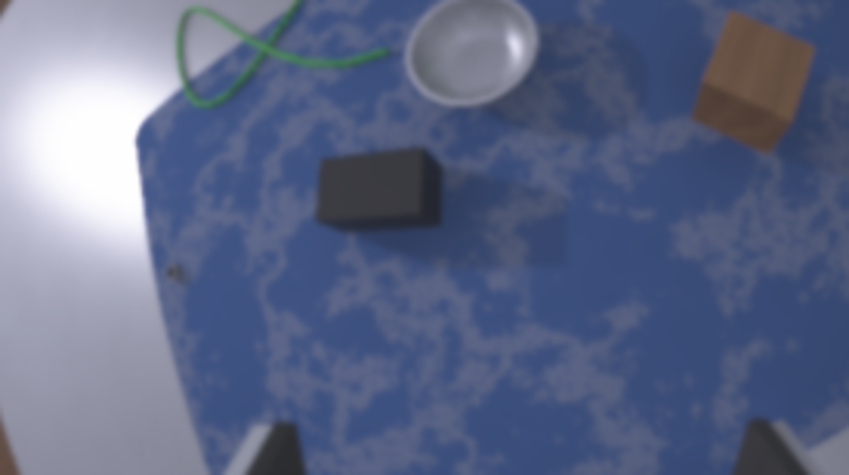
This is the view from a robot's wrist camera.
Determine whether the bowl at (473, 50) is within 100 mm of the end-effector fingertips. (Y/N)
N
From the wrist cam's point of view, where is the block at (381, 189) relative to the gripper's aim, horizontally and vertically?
Shift 67 mm left and 20 mm up.
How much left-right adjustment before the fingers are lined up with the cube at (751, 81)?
Maybe 129 mm right.
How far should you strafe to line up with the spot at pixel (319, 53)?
132 mm left or so.
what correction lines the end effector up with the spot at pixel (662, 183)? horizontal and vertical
The move is 95 mm right and 25 mm up.
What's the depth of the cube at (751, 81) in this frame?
Its depth is about 240 mm.
